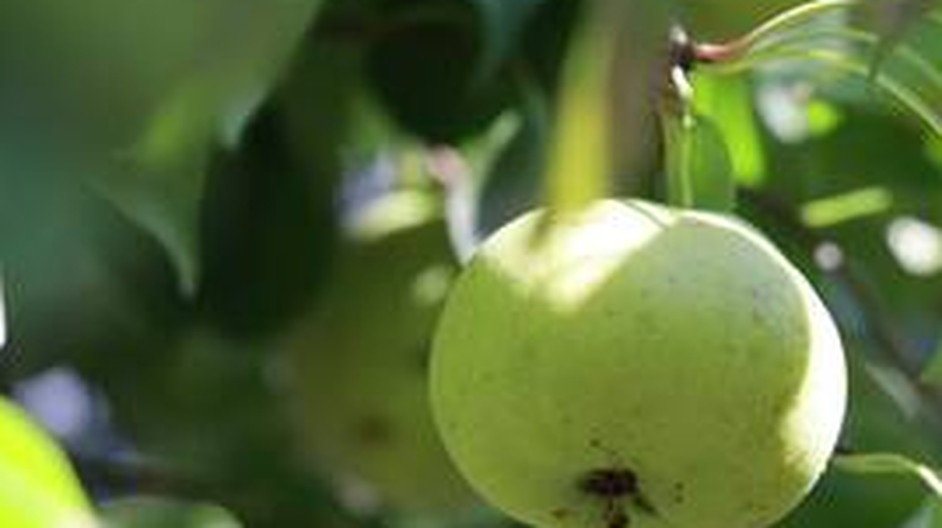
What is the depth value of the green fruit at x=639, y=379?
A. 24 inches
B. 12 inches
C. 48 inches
A.
